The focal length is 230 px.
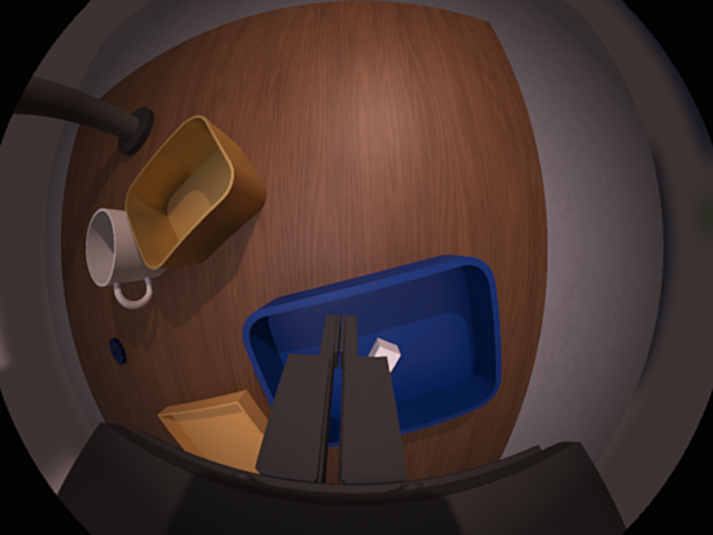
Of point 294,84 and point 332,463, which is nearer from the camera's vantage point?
point 294,84

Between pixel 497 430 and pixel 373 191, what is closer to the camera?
pixel 373 191

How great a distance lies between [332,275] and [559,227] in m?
1.66

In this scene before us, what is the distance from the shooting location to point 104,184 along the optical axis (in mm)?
240

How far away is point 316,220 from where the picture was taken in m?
0.25

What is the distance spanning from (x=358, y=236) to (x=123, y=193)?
0.41m

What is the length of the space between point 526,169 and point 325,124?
273mm

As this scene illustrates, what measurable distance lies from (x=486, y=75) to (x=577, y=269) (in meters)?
1.72

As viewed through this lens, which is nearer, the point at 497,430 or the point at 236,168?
the point at 236,168

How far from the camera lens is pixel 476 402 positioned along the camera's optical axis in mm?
213

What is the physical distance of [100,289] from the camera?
0.843 ft

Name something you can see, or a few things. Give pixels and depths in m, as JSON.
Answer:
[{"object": "block", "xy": [385, 351], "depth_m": 0.233}, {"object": "tray", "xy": [219, 429], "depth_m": 0.272}, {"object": "bin", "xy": [405, 316], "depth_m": 0.256}, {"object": "mug", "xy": [124, 256], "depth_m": 0.167}, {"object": "gear", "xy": [118, 351], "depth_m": 0.254}]

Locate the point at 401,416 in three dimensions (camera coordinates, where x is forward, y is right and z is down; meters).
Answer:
(0.234, 0.053, 0.175)

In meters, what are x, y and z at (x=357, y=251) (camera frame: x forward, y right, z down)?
(0.253, 0.002, -0.018)

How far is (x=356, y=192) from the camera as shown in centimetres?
24.7

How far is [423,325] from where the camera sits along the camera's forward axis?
10.11 inches

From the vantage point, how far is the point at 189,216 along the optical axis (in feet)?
0.81

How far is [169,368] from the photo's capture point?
26.7cm
